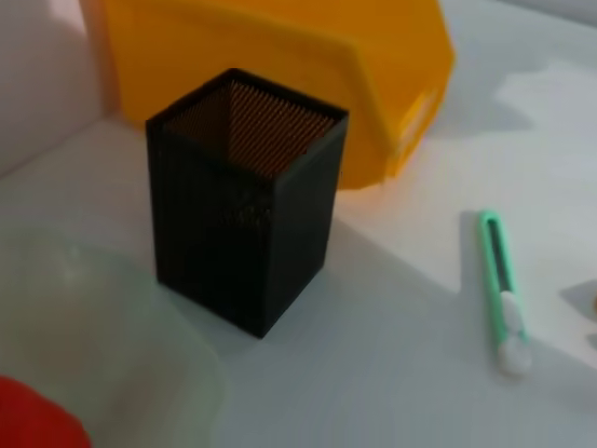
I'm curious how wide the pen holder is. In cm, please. approx. 10.1 centimetres
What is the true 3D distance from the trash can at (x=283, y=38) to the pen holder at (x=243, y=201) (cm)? approx. 12.8 centimetres
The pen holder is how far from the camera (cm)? approx. 29.5 centimetres
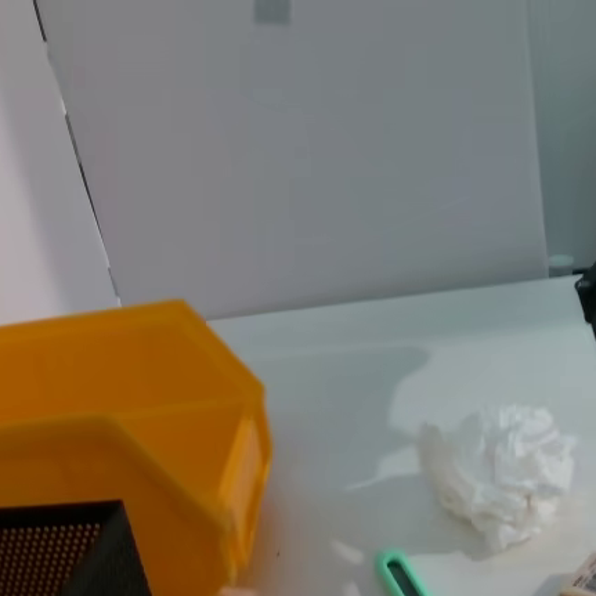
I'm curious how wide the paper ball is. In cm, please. approx. 6.9 centimetres
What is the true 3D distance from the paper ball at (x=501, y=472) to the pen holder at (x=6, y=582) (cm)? approx. 22.5 centimetres
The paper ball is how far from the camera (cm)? approx. 40.1 centimetres
